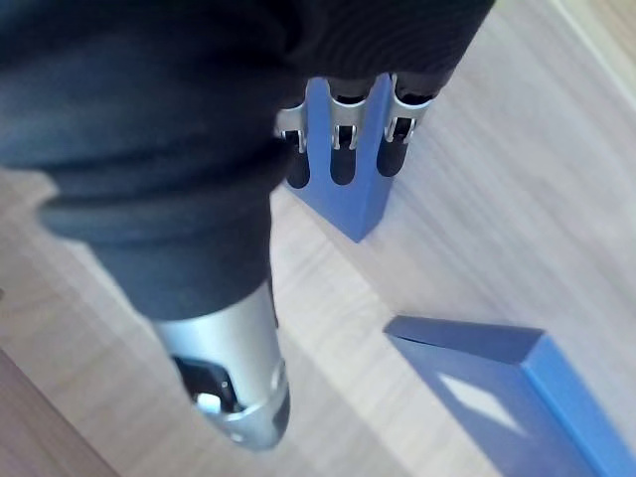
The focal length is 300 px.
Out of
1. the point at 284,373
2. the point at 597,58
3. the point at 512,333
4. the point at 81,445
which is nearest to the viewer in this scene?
the point at 284,373

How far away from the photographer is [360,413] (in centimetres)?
42.8

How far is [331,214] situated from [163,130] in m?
0.304

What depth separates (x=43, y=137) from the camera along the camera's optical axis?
0.137ft

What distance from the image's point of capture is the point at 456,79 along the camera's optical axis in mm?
155

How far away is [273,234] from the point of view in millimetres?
440

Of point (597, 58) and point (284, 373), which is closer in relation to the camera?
point (284, 373)

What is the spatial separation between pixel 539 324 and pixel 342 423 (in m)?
0.297

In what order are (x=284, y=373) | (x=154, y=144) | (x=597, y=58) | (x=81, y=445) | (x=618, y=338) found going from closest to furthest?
1. (x=154, y=144)
2. (x=284, y=373)
3. (x=597, y=58)
4. (x=618, y=338)
5. (x=81, y=445)

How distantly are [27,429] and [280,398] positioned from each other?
400 mm

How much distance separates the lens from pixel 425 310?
35.9 centimetres

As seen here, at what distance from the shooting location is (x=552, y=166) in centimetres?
14.8

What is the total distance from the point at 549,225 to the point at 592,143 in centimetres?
5.0

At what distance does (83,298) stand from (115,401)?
0.458ft

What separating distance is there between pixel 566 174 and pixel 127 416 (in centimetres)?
49.9

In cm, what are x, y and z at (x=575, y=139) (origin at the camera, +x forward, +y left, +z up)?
(13.6, -12.2, 5.0)

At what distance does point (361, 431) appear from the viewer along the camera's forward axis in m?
0.424

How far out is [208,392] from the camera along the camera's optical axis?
2.51 inches

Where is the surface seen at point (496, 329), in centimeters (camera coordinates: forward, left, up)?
(27.3, -17.1, -7.2)

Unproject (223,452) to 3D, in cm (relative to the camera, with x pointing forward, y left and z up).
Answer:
(40.1, 11.4, -27.0)

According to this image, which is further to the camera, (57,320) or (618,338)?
(57,320)

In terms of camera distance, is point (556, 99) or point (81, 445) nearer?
point (556, 99)

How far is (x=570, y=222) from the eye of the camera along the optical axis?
159 millimetres
